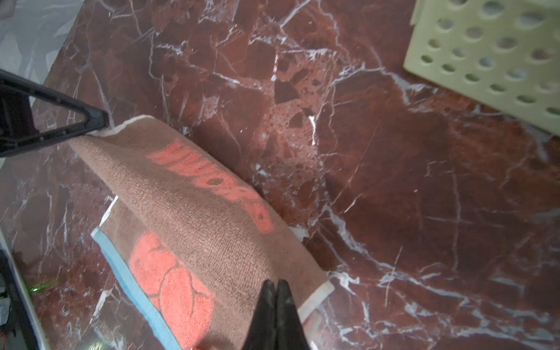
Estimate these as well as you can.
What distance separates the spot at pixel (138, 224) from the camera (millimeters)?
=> approx. 237 mm
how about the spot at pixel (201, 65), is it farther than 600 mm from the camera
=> no
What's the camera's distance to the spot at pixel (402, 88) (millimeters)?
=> approx. 165 mm
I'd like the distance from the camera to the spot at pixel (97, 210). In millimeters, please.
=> approx. 278 mm
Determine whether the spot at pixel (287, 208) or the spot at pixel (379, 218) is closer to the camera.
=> the spot at pixel (379, 218)
